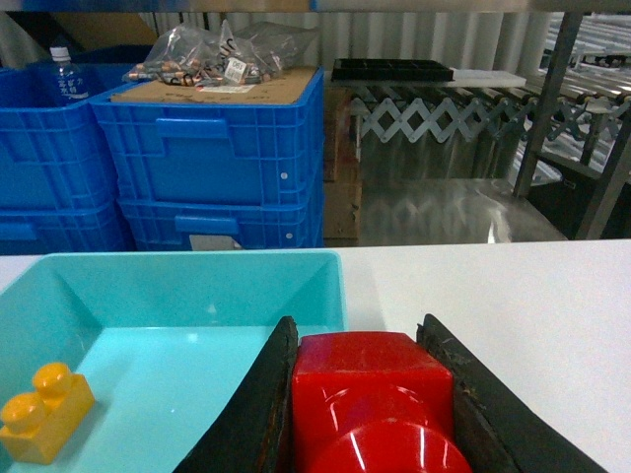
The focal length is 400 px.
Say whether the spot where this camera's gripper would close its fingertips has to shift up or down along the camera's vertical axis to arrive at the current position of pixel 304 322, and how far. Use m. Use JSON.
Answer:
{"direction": "down", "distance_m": 0.064}

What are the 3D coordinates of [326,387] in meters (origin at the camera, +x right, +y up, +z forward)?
(0.001, -0.027, 0.076)

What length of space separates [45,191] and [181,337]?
35.9 cm

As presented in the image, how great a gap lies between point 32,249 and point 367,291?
0.551 metres

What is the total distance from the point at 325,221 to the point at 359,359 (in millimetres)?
1027

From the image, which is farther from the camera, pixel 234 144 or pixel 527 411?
pixel 234 144

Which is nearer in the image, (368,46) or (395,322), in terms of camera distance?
(395,322)

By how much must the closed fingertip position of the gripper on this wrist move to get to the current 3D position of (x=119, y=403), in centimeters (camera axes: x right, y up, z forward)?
(-19.6, -12.4, 26.9)

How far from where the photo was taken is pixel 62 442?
332 millimetres

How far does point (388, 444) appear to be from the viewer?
65 mm

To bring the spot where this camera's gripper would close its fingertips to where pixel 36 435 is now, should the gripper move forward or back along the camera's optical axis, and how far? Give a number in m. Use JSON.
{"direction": "forward", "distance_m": 0.203}

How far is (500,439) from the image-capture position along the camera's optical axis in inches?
2.49

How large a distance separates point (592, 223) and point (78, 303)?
113.4 cm

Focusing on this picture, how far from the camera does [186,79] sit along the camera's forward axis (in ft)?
2.392

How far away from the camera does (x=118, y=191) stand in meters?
0.657

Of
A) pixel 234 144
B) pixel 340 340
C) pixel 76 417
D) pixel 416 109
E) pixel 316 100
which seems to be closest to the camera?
pixel 340 340

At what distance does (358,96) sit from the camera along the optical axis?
57.00 inches

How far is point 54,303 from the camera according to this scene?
1.361ft

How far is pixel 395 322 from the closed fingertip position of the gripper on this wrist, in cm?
38.5

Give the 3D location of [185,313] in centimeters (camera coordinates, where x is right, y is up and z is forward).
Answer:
(-15.1, -7.6, 44.8)

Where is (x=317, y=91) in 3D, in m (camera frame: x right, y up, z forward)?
(-0.004, 0.302, 0.767)

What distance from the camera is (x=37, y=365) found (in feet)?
1.278

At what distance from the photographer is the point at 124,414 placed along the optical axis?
1.183 ft

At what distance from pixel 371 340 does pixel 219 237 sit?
0.597m

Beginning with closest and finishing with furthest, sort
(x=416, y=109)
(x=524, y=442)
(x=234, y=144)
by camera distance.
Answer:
(x=524, y=442) → (x=234, y=144) → (x=416, y=109)

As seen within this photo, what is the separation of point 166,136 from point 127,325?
0.275 meters

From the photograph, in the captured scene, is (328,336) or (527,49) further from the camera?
(527,49)
